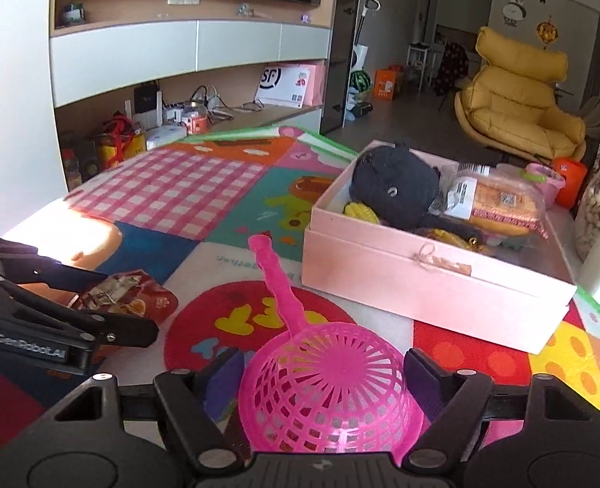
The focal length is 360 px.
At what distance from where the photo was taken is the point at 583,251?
0.553 metres

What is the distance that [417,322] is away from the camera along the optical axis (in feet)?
0.819

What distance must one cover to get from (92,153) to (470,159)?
2261mm

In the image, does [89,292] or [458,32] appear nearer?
[89,292]

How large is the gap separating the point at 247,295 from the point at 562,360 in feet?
0.858

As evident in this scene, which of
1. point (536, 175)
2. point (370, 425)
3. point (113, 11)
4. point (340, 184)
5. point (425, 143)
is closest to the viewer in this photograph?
point (370, 425)

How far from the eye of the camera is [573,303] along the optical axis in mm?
290

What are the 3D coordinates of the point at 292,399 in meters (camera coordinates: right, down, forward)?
(-0.003, 0.053, 0.113)

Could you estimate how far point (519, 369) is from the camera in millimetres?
212

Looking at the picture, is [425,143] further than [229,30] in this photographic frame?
Yes

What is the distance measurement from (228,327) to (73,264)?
170mm

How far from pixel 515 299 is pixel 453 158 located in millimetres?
2311

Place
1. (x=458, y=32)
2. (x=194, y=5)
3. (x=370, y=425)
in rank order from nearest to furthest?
(x=370, y=425), (x=194, y=5), (x=458, y=32)

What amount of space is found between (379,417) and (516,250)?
23.2 centimetres

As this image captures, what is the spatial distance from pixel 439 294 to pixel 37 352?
238 mm

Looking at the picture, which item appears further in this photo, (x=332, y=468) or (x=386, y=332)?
(x=386, y=332)

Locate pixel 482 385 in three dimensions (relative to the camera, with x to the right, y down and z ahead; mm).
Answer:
(48, 37, 79)

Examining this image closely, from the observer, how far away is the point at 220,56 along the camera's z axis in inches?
49.06

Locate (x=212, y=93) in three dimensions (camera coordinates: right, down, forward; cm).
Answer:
(-45.4, -77.6, 168.9)

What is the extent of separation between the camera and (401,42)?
4.188 m

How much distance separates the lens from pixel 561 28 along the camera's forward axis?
3.316 metres

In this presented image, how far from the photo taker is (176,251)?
305 millimetres

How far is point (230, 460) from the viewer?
54mm
